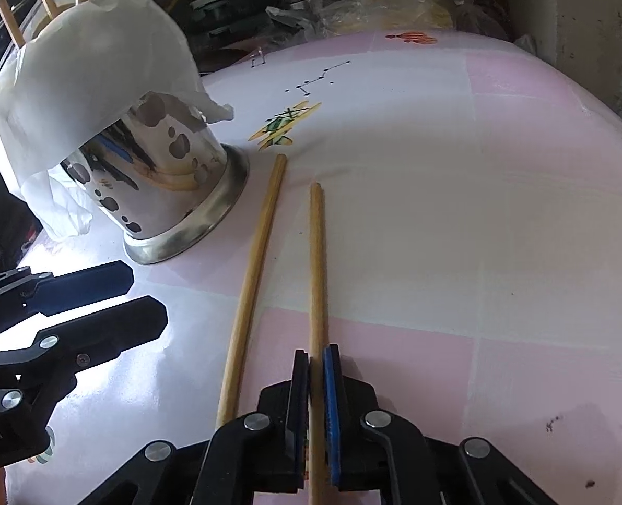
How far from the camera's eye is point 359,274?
0.148 m

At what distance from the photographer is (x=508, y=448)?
0.083 metres

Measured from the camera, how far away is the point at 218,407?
0.417 ft

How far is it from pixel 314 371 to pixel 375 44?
354 mm

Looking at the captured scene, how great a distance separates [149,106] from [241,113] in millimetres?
159

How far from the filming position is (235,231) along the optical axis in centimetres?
19.4

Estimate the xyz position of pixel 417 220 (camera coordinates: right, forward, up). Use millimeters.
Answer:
(53, 155, 17)

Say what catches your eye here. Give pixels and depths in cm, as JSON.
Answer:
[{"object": "perforated steel utensil holder", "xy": [161, 171], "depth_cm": 17.4}, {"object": "pink patterned tablecloth", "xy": [526, 250], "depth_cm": 12.6}, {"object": "white plastic bag", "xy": [108, 57], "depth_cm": 10.9}]

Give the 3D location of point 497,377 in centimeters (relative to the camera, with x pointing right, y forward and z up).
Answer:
(7.2, 10.1, -4.6)

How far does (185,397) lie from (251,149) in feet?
0.612

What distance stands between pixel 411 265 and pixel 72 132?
0.575ft

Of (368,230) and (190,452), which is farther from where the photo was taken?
(368,230)

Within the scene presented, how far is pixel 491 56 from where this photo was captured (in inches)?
9.54

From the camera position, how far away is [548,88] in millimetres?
192

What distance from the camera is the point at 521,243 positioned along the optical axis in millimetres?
128

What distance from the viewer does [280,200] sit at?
19.6 cm

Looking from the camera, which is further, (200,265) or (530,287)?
(200,265)

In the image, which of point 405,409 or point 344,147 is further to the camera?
point 344,147
